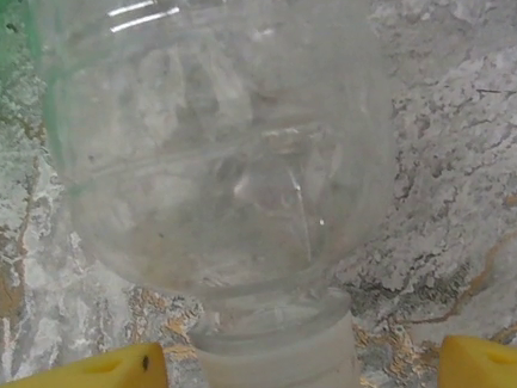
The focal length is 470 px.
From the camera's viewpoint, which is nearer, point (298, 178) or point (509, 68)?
point (298, 178)

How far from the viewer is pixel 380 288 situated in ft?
0.384

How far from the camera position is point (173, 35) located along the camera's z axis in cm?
6.8

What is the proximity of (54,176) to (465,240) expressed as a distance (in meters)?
0.115

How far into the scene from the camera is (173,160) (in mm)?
69

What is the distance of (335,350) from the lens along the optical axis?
83 millimetres

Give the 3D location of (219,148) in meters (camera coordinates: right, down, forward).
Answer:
(-0.005, -0.007, 0.068)

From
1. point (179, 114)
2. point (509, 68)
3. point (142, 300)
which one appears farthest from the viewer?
point (142, 300)

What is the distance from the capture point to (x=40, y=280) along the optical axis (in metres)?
0.142

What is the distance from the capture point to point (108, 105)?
0.069 meters

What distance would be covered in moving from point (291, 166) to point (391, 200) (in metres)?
0.054

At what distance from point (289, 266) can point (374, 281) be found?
4.7 centimetres

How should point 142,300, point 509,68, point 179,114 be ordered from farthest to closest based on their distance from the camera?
1. point 142,300
2. point 509,68
3. point 179,114

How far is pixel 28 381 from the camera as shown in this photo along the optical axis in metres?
0.077

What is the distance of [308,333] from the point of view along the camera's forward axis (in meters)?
0.081

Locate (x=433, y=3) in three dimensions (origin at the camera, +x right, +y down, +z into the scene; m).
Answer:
(0.043, -0.048, 0.111)

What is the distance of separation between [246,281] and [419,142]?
61 millimetres

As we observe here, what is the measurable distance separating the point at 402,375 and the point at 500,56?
0.272ft

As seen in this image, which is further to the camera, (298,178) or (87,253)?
(87,253)

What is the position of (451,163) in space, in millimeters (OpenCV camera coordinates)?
(48, -7, 111)

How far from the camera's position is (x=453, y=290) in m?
0.112

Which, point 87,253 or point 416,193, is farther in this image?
point 87,253

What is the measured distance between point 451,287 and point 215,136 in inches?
3.03
